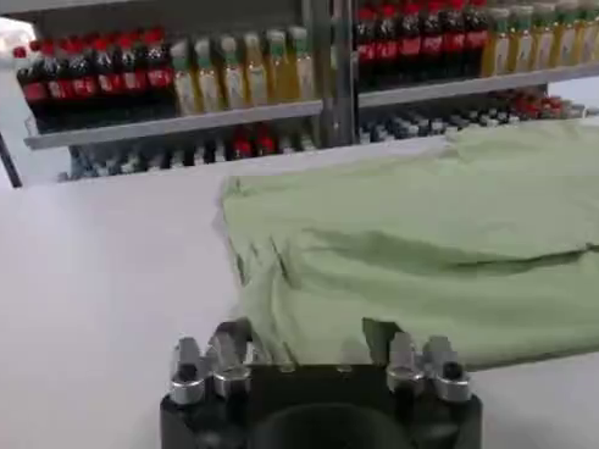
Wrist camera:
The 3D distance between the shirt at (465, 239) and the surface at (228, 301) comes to 19 cm.
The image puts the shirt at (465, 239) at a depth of 33 cm.
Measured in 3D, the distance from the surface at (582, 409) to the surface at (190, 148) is 138 cm.
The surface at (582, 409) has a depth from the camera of 20 cm.
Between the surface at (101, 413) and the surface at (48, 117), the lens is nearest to the surface at (101, 413).
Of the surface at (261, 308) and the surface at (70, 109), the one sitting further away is the surface at (70, 109).
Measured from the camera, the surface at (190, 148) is 142 cm away.
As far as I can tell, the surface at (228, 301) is 29 cm from the camera.
